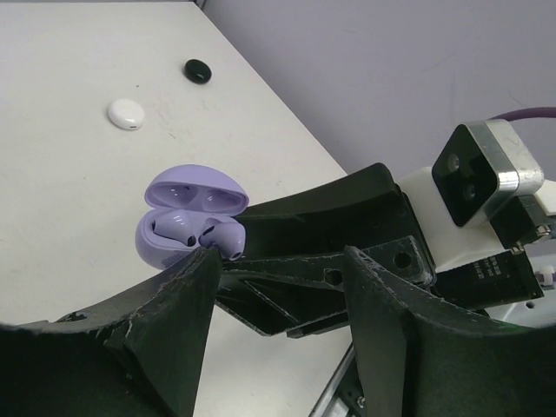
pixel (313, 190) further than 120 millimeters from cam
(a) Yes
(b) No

a

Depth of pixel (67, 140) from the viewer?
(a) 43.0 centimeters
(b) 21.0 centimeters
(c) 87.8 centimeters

a

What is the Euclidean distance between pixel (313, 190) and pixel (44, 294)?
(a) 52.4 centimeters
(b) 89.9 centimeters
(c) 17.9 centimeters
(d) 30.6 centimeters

d

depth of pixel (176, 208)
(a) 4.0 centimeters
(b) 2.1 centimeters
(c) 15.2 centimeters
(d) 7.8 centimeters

c

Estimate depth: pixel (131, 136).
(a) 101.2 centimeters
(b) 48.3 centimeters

b

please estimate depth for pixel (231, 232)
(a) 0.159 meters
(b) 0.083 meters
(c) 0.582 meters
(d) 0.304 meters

a

